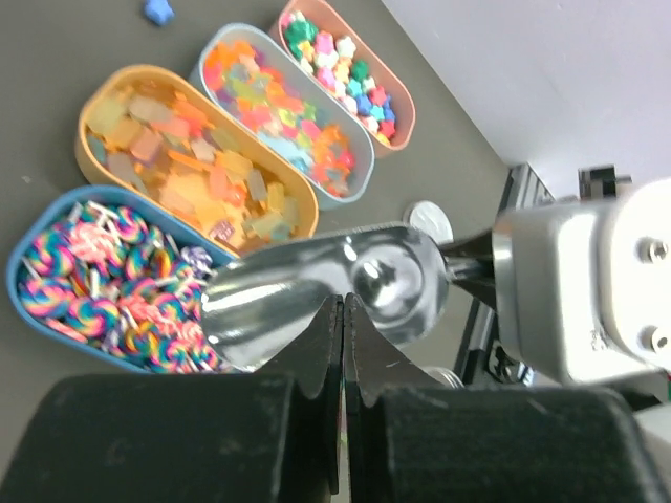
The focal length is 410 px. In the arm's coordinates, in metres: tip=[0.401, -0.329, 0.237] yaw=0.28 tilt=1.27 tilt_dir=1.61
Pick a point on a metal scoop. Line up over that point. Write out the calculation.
Metal scoop: at (262, 299)
Going straight down, the gripper lands at: (343, 304)
Gap right in the picture ~ -0.008 m
Gap up in the picture ~ 0.009 m
Picture right, in the arm's axes = (cos(yaw), sin(yaw)) = (cos(0.28), sin(0.28)) = (0.961, 0.276)
Picture up, in the arm's axes = (-sin(yaw), cos(yaw)) = (-0.276, 0.961)
Move = gap right * picture right + gap up * picture up = -0.008 * (0.961, 0.276) + 0.009 * (-0.276, 0.961) = (-0.010, 0.006) m
New position = tip + move = (0.401, -0.329) + (-0.010, 0.006) = (0.391, -0.323) m
Length of the move = sqrt((-0.010)**2 + 0.006**2) = 0.012 m
Lined up before the move (within 0.02 m)? 0.012 < 0.02, so yes
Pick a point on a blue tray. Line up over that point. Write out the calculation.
Blue tray: at (106, 194)
Going straight down, the gripper lands at: (343, 304)
Gap right in the picture ~ -0.070 m
Gap up in the picture ~ 0.093 m
Picture right, in the arm's axes = (cos(yaw), sin(yaw)) = (cos(0.28), sin(0.28)) = (0.961, 0.276)
Picture up, in the arm's axes = (-sin(yaw), cos(yaw)) = (-0.276, 0.961)
Move = gap right * picture right + gap up * picture up = -0.070 * (0.961, 0.276) + 0.093 * (-0.276, 0.961) = (-0.093, 0.070) m
New position = tip + move = (0.401, -0.329) + (-0.093, 0.070) = (0.308, -0.259) m
Length of the move = sqrt((-0.093)**2 + 0.070**2) = 0.116 m
Lined up before the move (within 0.02 m)? 0.116 >= 0.02, so no
